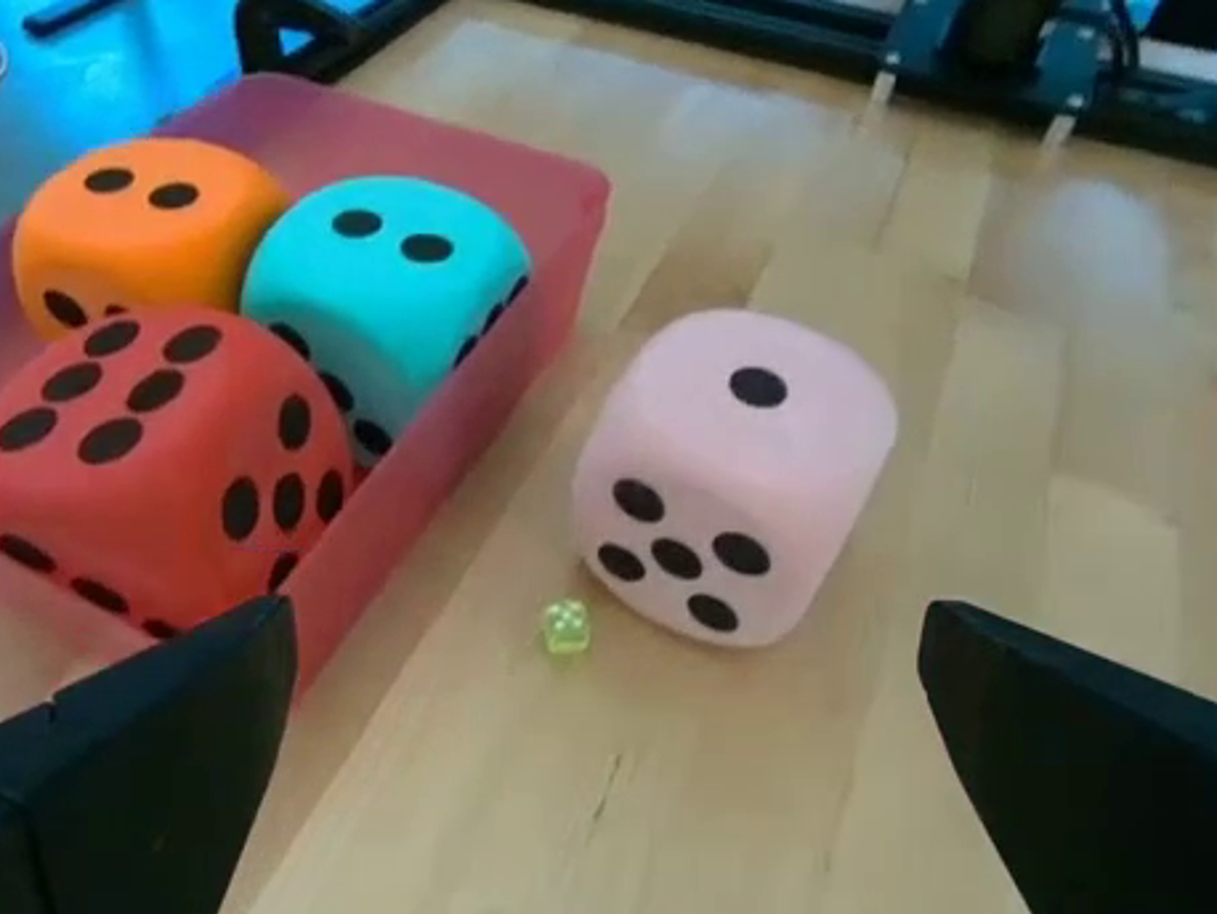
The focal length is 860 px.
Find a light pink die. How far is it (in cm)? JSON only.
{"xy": [745, 426], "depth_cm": 23.8}
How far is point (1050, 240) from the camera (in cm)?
43.4
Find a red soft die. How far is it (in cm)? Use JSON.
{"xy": [155, 476], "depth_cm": 20.3}
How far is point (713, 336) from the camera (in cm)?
26.5
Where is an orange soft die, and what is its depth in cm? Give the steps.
Pixel: (144, 224)
Opposite edges: (13, 251), (286, 206)
Size in pixels = sqrt((286 - 13)^2 + (251 - 206)^2) = 277 px
True size: about 9.0 cm
Depth = focal length * true size / size in pixels = 860 * 9.0 / 277 = 27.9 cm
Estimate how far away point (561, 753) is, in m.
0.262
